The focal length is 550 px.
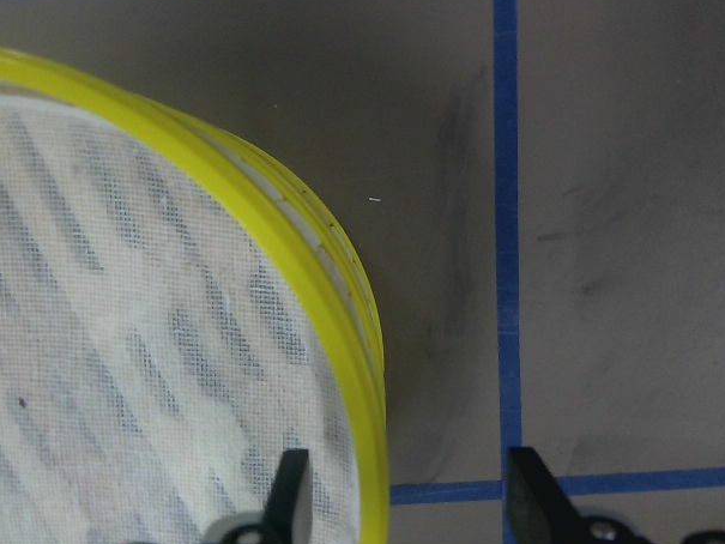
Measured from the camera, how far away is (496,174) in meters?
0.241

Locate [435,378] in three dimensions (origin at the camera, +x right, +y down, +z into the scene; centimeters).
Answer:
(3.4, 4.9, 25.5)

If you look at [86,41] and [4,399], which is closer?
[4,399]

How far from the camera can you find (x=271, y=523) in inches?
4.60

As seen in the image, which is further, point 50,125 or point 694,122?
point 694,122

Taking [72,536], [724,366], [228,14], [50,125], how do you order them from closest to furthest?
[50,125]
[72,536]
[228,14]
[724,366]

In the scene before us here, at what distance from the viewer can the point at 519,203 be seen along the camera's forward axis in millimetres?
243

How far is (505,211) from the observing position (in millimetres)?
243

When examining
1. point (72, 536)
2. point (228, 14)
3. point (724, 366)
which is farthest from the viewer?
point (724, 366)

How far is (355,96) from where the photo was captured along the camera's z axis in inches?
9.32

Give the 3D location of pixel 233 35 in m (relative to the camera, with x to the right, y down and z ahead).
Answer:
(-0.055, -0.100, 0.233)

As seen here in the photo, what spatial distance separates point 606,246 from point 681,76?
0.257 ft

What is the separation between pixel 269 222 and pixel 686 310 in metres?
0.215

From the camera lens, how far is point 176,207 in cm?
15.3

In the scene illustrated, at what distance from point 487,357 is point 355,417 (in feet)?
0.466

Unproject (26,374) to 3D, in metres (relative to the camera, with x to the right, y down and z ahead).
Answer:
(-0.100, 0.030, 0.166)

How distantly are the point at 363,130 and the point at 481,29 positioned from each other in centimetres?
6.5

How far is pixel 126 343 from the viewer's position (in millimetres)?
164

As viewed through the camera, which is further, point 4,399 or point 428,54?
point 428,54

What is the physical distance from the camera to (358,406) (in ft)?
0.406

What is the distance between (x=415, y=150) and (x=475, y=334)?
87 millimetres

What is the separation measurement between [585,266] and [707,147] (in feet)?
0.239

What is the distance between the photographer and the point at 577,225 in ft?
0.801
